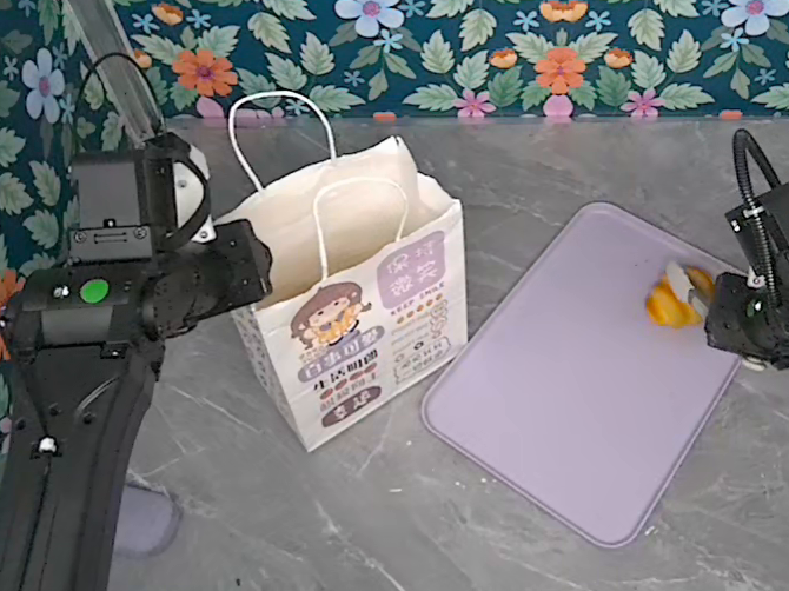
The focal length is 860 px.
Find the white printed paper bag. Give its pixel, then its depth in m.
(368, 297), 0.813 m
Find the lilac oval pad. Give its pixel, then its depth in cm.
(150, 518), 85.9 cm
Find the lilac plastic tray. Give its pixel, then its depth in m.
(595, 407), 0.950 m
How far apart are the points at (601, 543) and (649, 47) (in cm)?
63.9
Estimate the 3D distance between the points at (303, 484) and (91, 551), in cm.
47.8
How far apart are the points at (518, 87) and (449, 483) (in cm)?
56.2
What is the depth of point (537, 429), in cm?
93.7
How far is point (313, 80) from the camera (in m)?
1.218
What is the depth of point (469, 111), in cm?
126.3
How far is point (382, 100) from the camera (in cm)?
124.2
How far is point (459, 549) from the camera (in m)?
0.871
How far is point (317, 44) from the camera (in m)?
1.169
